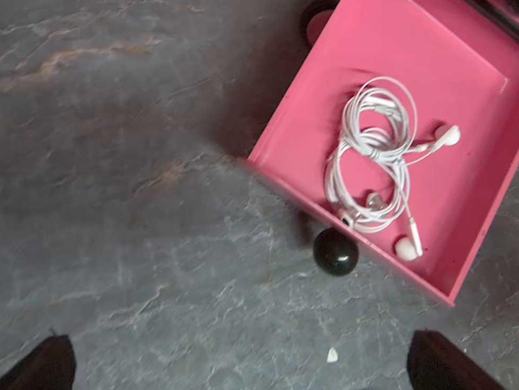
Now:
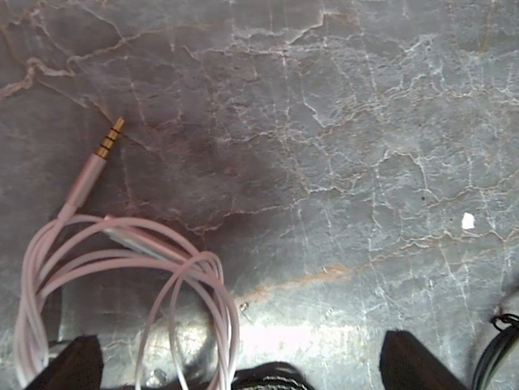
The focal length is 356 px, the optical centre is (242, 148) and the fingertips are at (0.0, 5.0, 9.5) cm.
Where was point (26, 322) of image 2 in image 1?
out of view
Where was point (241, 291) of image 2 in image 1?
out of view
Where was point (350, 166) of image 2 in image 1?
[188, 386]
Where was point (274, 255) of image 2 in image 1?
out of view
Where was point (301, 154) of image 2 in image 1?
[152, 388]
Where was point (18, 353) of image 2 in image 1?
out of view
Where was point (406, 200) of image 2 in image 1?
out of view
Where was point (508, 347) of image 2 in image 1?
out of view
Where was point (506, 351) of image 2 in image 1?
out of view
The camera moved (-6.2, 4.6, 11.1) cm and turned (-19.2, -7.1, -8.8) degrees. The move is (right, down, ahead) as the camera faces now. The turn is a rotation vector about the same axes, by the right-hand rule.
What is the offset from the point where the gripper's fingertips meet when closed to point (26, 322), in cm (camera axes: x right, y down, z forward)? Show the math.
In image 1: out of view, so can't triangulate
Depth by eye ≈ 10.8 cm
Right of the camera ≈ -6.6 cm
Down from the camera ≈ 4.9 cm
From the fingertips = (right, down, depth) − fingertips = (-6.6, 4.9, 10.8) − (0.0, 5.0, 9.5) = (-6.6, -0.1, 1.3) cm
If I closed now, would that point be between the fingertips? no
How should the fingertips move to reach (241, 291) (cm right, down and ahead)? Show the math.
In image 1: out of view, so can't triangulate
Depth by eye ≈ 13.6 cm
Right of the camera ≈ 0.0 cm
Down from the camera ≈ 5.1 cm
From the fingertips = (right, down, depth) − fingertips = (0.0, 5.1, 13.6) − (0.0, 5.0, 9.5) = (0.0, 0.1, 4.1) cm
If I closed now, would that point be between the fingertips? no
